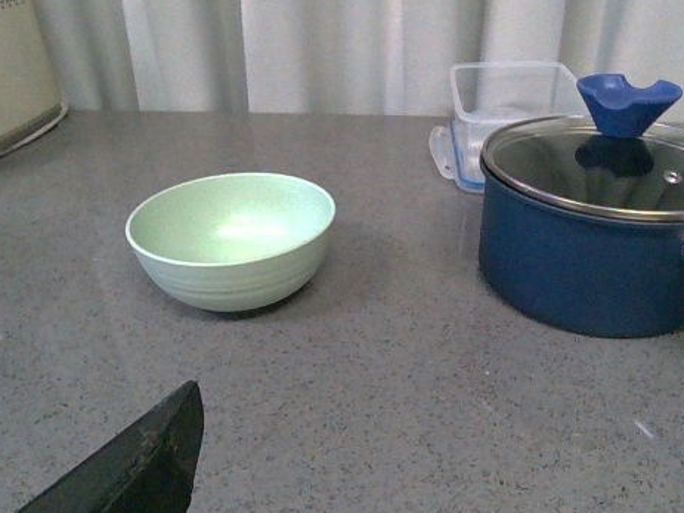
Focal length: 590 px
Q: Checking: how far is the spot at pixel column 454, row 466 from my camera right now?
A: 0.279 metres.
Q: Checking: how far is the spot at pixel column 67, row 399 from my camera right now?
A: 0.332 metres.
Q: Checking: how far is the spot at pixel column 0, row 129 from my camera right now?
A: 0.665 metres.
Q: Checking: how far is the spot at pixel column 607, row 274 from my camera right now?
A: 0.332 metres.
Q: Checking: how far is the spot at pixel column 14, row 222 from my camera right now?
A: 0.532 metres.
